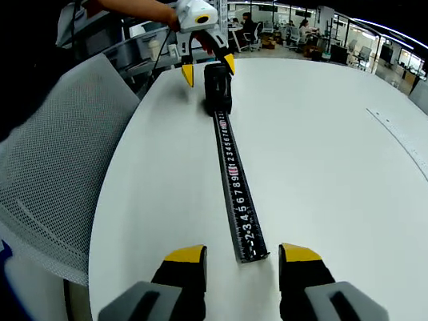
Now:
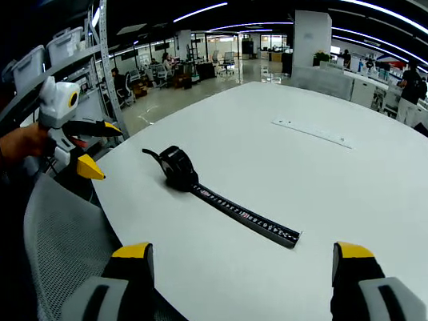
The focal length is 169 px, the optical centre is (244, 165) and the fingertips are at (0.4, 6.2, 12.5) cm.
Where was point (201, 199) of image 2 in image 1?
[214, 129]
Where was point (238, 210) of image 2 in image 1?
[233, 160]
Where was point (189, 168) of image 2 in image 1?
[223, 89]
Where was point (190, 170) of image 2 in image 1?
[223, 91]
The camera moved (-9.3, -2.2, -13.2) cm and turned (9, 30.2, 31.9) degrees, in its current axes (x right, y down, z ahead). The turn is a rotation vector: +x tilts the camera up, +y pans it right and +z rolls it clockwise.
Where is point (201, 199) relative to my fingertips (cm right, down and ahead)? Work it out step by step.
Match in image 1: (214, 129)
Lens distortion: small
Corrected for the turn = (214, 129) rotated by (-9, -30.2, -31.9) degrees = (95, 206)
Shift in x = 95 - 201 = -106 px
Pixels from centre = 95 - 244 = -149 px
Depth = (focal length * move right - pixels from centre * move ahead) / shift = (169 * (-9.3) - (-149) * (-13.2)) / (-106) = (-1571.7 - 1966.8) / (-106) = -3538.5 / (-106) = 33.4 cm
Right of the camera ~ -8.9 cm
Down from the camera ~ 6.9 cm
Offset = (right, down, depth) - fingertips = (-8.9, 6.9, 33.4) - (0.4, 6.2, 12.5) = (-9.3, 0.7, 20.9) cm
Would the fingertips close on that exact spot? no
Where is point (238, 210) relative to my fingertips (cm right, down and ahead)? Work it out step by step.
Match in image 1: (233, 160)
Lens distortion: small
Corrected for the turn = (233, 160) rotated by (-9, -30.2, -31.9) degrees = (142, 224)
Shift in x = 142 - 238 = -96 px
Pixels from centre = 142 - 244 = -102 px
Depth = (focal length * move right - pixels from centre * move ahead) / shift = (169 * (-9.3) - (-102) * (-13.2)) / (-96) = (-1571.7 - 1346.4) / (-96) = -2918.1 / (-96) = 30.4 cm
Right of the camera = (x - centre x) * depth / focal length = (238 - 244) * 30.4 / 169 = -1.1 cm
Down from the camera = (y - centre y) * depth / focal length = (210 - 165) * 30.4 / 169 = 8.1 cm
Offset = (right, down, depth) - fingertips = (-1.1, 8.1, 30.4) - (0.4, 6.2, 12.5) = (-1.5, 1.9, 17.9) cm
Would the fingertips close on that exact spot? no
